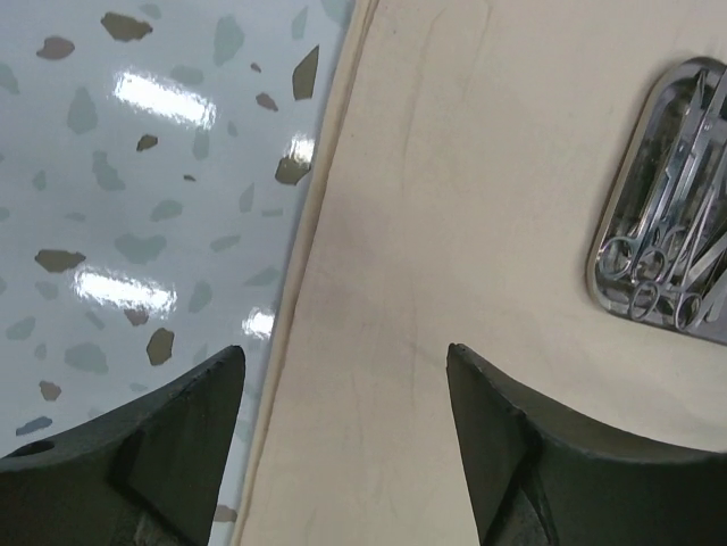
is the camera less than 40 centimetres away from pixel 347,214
Yes.
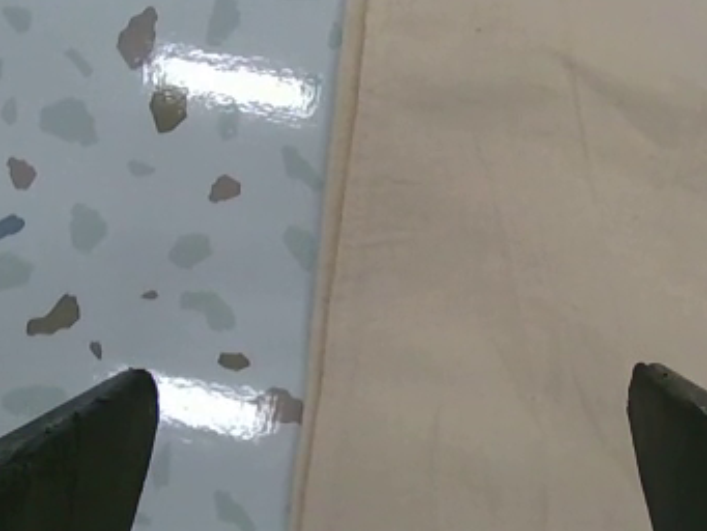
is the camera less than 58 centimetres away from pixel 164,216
Yes.
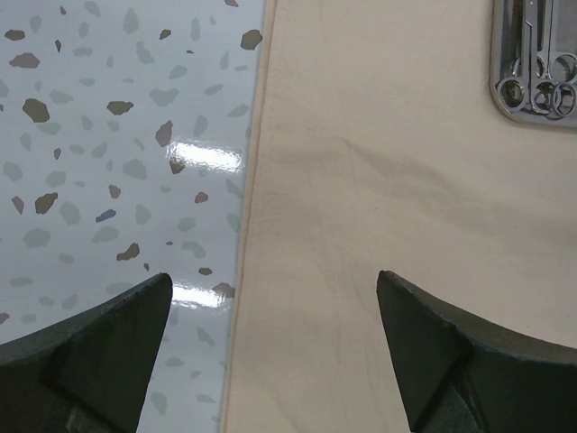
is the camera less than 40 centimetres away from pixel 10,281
Yes.
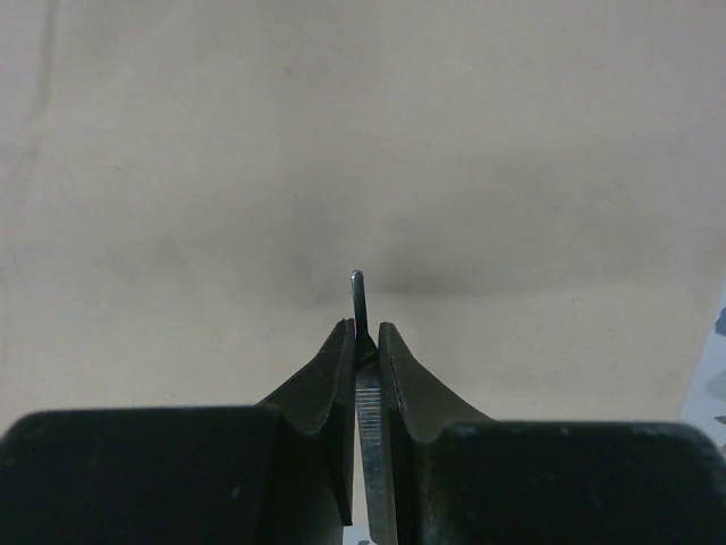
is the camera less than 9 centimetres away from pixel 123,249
No.
